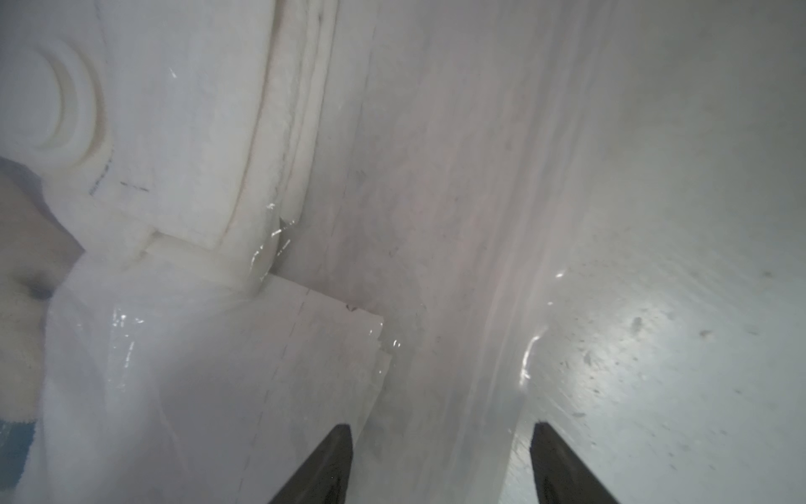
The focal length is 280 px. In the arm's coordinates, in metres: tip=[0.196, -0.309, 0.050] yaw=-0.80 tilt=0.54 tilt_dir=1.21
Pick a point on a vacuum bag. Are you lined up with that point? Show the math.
Vacuum bag: at (435, 227)
Where the gripper would land: (437, 387)
Error right in the image ~ 0.000 m
Error up in the image ~ 0.065 m
Image right, in the arm's axes = (cos(yaw), sin(yaw)) = (cos(-0.80), sin(-0.80)) = (0.697, -0.717)
Image up, in the arm's axes = (-sin(yaw), cos(yaw)) = (0.717, 0.697)
Move = error right * image right + error up * image up = 0.000 * (0.697, -0.717) + 0.065 * (0.717, 0.697) = (0.047, 0.045) m
Goal = tip + move = (0.196, -0.309) + (0.047, 0.045) = (0.243, -0.264) m
Length of the move = sqrt(0.047**2 + 0.045**2) = 0.065 m
Lined up (within 0.02 m)? 0.065 >= 0.02, so no
